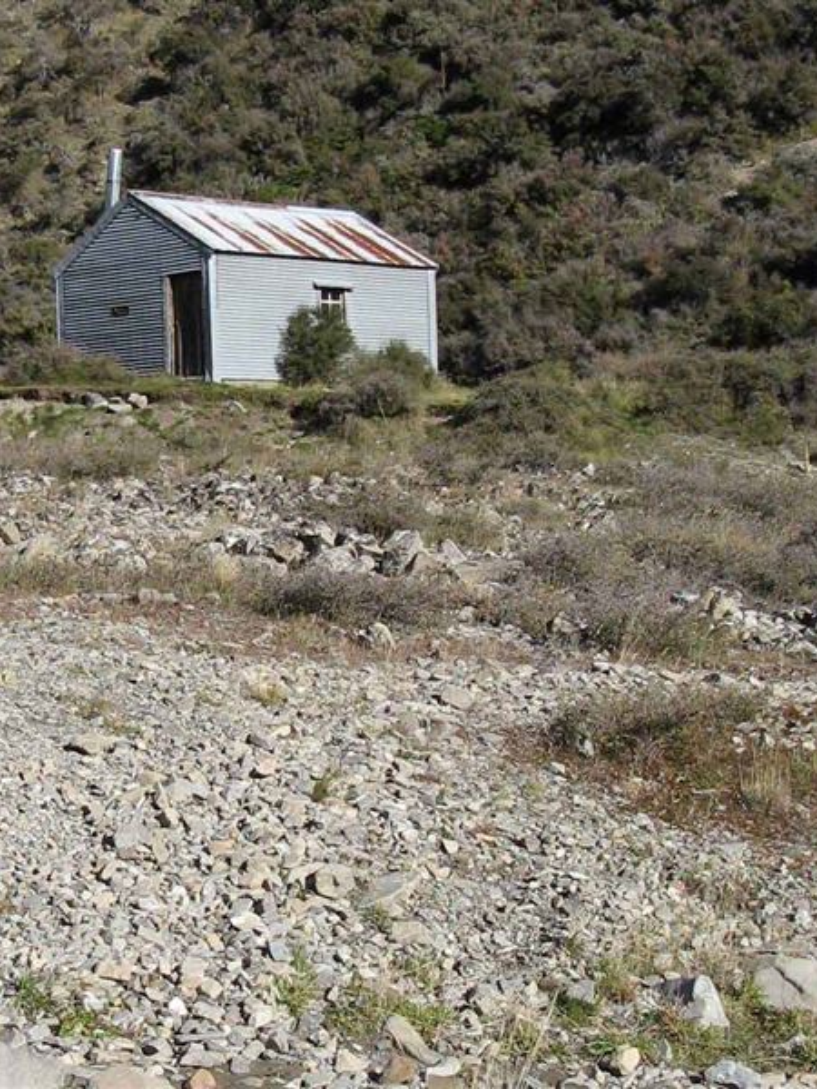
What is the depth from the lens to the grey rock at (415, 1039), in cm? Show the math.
Opposite edges: (388, 1017), (432, 1065)
Real size across the view ≈ 21.8 cm
Size in the image = √((432 − 388)² + (1065 − 1017)²) = 65 px
Focal length ≈ 1570 px
Depth = focal length × real size ÷ size in the image = 1570 × 21.8 ÷ 65 = 526.6 cm
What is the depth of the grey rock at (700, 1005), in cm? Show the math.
Opposite edges: (664, 981), (729, 1026)
Real size across the view ≈ 27.9 cm
Size in the image = √((729 − 664)² + (1026 − 981)²) = 79 px
Depth = focal length × real size ÷ size in the image = 1570 × 27.9 ÷ 79 = 554.5 cm
